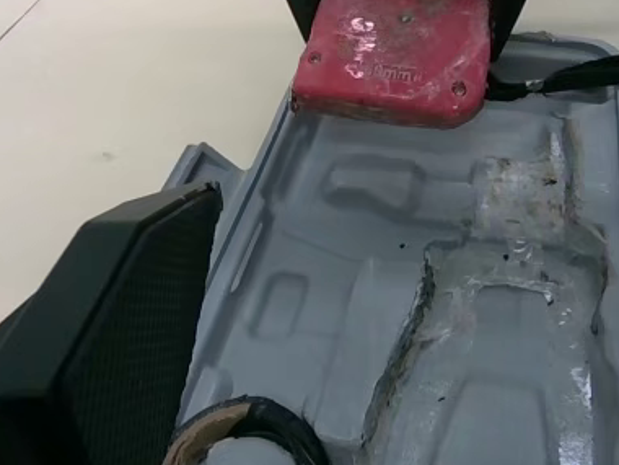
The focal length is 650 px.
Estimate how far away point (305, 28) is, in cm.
22.4
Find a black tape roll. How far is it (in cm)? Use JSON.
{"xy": [253, 411], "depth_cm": 16.2}
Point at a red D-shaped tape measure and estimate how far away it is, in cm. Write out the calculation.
Position in the image: (393, 44)
Endpoints: (311, 24), (490, 48)
Size in pixels = sqrt((490 - 311)^2 + (48 - 24)^2) = 181 px
Actual size ≈ 5.6 cm
Distance from the camera = focal length * actual size / size in pixels = 650 * 5.6 / 181 = 20.1 cm
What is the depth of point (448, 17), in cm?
19.8
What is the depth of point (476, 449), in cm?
15.6
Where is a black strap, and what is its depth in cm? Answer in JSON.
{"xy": [583, 74], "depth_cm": 22.3}
